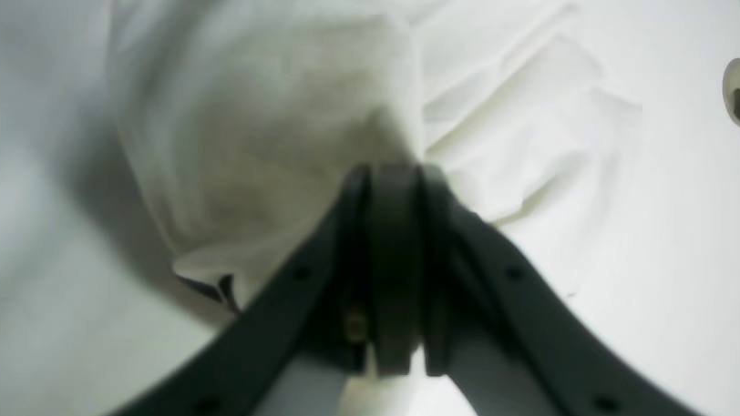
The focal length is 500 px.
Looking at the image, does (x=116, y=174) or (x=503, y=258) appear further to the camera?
(x=116, y=174)

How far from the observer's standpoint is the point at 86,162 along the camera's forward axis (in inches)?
9.16

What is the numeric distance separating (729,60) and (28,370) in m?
0.630

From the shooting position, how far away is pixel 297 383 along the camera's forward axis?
7.2cm

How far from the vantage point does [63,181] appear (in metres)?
0.228

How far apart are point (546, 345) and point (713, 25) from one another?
568 mm

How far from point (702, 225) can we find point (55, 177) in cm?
50.9

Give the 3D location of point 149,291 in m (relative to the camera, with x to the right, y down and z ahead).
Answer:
(-0.102, 0.039, 0.240)

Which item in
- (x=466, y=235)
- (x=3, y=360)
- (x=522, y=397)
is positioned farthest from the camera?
(x=3, y=360)

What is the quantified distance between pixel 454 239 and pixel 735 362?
52.5cm

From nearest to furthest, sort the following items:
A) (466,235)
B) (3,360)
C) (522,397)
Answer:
1. (522,397)
2. (466,235)
3. (3,360)

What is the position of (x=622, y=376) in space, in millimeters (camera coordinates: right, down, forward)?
(32, 22, 61)

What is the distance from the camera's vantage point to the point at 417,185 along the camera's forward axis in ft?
0.339

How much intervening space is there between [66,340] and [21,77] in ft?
0.374

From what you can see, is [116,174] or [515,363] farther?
[116,174]

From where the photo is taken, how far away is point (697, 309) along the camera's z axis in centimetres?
43.9

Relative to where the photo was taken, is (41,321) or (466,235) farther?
(41,321)

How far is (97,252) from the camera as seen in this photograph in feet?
0.761

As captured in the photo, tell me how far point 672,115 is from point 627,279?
0.541ft

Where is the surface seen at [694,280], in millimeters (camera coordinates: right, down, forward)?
(304, 68, 440)

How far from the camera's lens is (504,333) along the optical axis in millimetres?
72

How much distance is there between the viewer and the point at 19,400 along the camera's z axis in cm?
21.6

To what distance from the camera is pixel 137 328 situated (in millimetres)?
237
